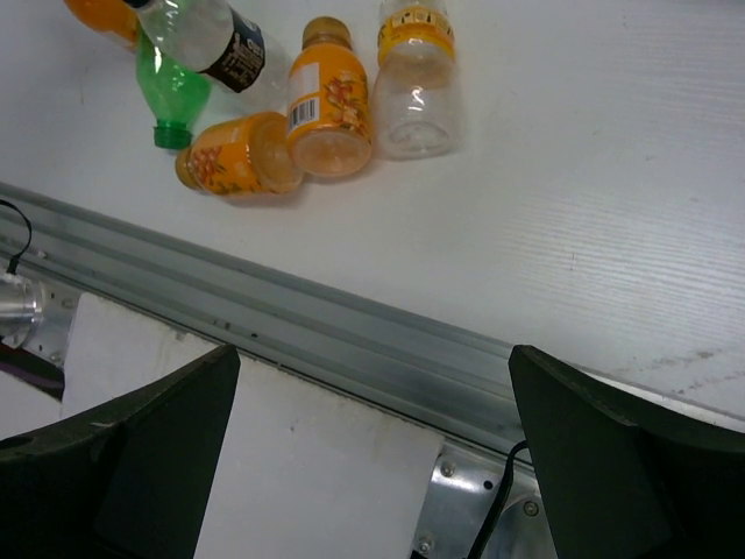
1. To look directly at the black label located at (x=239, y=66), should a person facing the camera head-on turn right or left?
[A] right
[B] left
[A] right
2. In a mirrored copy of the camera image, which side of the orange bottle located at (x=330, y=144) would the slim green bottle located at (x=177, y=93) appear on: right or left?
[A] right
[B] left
[A] right
